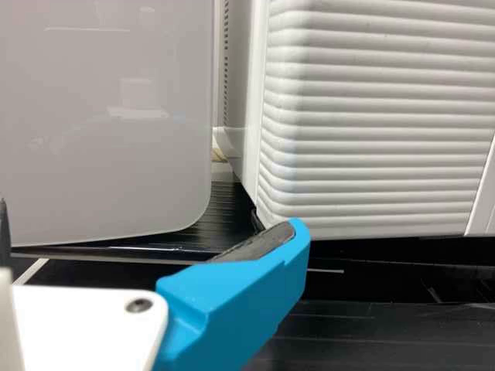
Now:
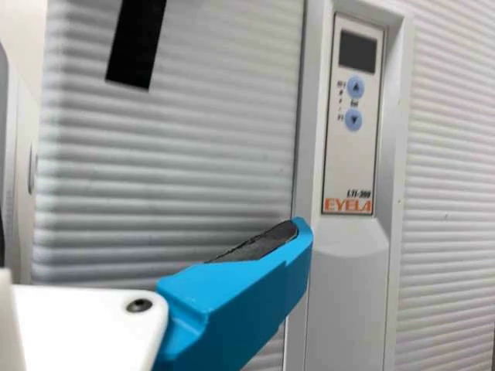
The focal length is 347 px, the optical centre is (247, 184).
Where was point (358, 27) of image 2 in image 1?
out of view
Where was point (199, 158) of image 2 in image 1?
out of view
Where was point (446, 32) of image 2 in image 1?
out of view
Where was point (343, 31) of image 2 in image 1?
out of view
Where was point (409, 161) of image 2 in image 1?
out of view
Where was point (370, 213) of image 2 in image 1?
out of view
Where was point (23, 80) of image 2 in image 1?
out of view
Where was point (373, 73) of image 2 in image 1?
out of view
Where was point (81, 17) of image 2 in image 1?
out of view
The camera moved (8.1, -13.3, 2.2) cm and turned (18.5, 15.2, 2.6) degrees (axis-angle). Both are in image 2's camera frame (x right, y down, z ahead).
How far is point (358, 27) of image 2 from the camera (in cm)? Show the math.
In image 1: out of view, so can't triangulate
Estimated depth: about 21.8 cm
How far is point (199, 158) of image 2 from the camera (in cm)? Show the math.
In image 1: out of view, so can't triangulate
Estimated depth: about 17.9 cm
